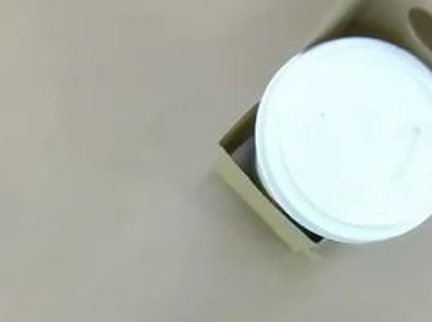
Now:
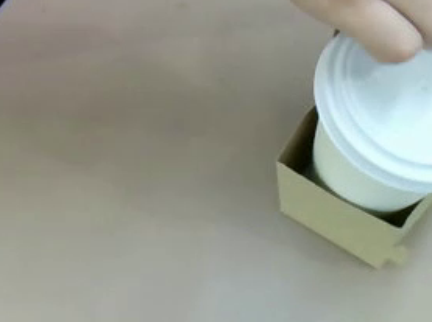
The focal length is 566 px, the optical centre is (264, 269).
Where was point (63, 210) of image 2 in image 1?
[16, 116]
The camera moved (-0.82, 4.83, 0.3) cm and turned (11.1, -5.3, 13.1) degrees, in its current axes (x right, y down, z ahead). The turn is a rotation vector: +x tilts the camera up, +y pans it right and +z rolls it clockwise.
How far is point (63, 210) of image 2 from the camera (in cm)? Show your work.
In image 1: (16, 116)
Lens distortion: too large to triangulate
Depth by eye ≈ 41.0 cm
